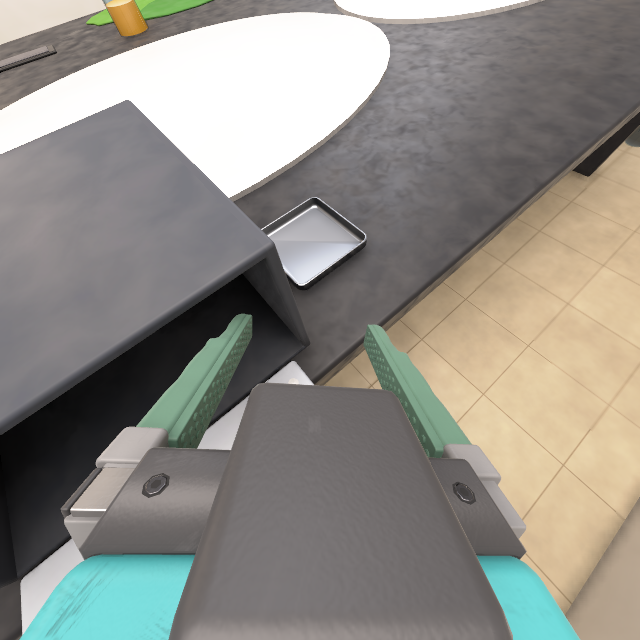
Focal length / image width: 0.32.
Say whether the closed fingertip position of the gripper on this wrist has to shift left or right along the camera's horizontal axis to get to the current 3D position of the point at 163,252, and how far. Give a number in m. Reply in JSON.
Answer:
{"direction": "left", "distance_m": 0.086}

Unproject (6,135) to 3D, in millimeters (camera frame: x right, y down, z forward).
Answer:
(-738, -434, 553)

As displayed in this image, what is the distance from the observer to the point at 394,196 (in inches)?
15.65

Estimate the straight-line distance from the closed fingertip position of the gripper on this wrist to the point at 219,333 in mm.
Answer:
186

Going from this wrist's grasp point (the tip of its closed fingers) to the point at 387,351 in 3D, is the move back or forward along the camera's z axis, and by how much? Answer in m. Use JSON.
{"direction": "back", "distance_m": 0.034}

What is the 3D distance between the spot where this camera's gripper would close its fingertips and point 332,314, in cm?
14.8

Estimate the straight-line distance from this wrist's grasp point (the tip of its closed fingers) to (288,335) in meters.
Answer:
0.13

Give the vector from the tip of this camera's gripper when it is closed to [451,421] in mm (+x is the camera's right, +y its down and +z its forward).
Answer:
(57, 31, -80)

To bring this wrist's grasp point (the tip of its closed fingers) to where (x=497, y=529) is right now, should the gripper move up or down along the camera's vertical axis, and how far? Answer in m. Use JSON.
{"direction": "down", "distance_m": 0.035}

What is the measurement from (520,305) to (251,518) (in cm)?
145.9

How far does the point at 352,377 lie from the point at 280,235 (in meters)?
0.80

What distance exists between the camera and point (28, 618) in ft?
0.62

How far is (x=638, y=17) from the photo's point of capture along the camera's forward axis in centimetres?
59.4

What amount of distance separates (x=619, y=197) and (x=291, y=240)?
6.851ft

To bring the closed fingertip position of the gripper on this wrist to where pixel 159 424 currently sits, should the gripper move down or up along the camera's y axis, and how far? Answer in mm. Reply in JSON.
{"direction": "down", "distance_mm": 25}

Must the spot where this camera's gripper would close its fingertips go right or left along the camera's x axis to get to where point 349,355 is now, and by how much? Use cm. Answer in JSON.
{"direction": "right", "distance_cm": 4.5}

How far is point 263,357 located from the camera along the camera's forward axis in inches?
11.33

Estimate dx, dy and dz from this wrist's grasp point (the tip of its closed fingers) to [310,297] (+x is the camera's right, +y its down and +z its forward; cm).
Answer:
(-0.6, -3.9, 15.9)

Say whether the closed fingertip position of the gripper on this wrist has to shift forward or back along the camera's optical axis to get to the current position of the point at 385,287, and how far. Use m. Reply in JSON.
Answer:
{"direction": "forward", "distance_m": 0.156}

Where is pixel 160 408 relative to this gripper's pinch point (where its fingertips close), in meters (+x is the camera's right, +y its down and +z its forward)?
(-0.046, 0.022, -0.089)
